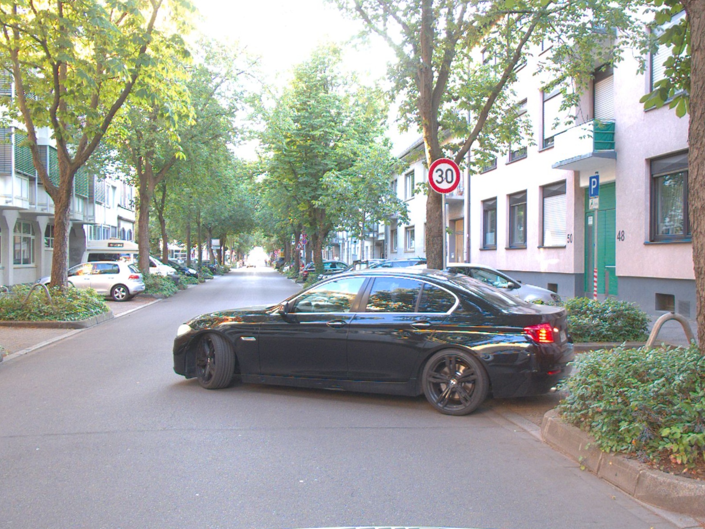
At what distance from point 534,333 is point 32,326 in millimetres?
13073

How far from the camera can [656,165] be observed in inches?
660

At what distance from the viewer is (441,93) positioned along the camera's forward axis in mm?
13386

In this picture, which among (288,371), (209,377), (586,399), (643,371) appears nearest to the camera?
(643,371)

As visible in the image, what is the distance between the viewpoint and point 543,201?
936 inches

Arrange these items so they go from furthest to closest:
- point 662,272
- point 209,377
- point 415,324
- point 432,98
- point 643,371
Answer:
1. point 662,272
2. point 432,98
3. point 209,377
4. point 415,324
5. point 643,371

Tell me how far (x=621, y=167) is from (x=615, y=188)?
3.21 ft

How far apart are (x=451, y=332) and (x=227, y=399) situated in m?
2.57

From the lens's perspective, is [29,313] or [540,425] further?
[29,313]

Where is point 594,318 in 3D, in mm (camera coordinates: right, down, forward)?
(4438, 938, 13210)

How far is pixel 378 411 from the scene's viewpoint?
7.54m

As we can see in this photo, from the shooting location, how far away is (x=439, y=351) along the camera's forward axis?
7794 mm

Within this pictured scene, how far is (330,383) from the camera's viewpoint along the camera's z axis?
801cm

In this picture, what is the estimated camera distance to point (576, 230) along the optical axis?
69.2 ft

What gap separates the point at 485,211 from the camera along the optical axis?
3002 centimetres

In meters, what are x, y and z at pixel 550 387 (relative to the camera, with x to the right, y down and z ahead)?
(1.96, 1.16, 7.13)

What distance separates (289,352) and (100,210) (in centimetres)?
3835

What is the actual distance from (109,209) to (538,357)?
1913 inches

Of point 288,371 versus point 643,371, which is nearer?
point 643,371

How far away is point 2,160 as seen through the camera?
91.3ft

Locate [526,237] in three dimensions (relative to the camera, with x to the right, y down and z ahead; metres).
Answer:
(6.16, -0.92, 25.51)

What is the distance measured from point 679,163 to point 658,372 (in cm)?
1171

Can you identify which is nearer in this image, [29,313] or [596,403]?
[596,403]
